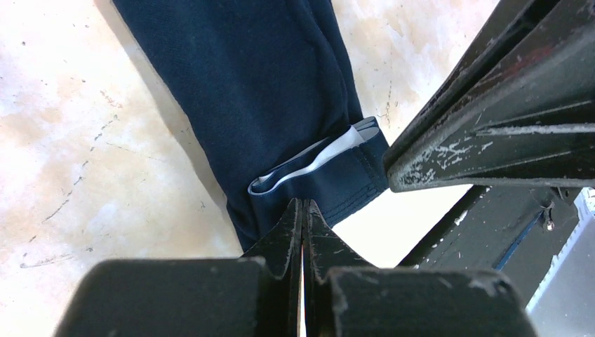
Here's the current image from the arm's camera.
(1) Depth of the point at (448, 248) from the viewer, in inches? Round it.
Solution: 9 inches
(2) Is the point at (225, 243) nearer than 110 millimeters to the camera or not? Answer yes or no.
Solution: no
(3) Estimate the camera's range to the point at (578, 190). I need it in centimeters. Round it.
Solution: 31 centimeters
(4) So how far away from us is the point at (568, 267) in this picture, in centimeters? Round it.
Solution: 31 centimeters
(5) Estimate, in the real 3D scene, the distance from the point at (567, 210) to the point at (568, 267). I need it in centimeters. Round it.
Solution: 6 centimeters
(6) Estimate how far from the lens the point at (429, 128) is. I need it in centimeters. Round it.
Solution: 11 centimeters
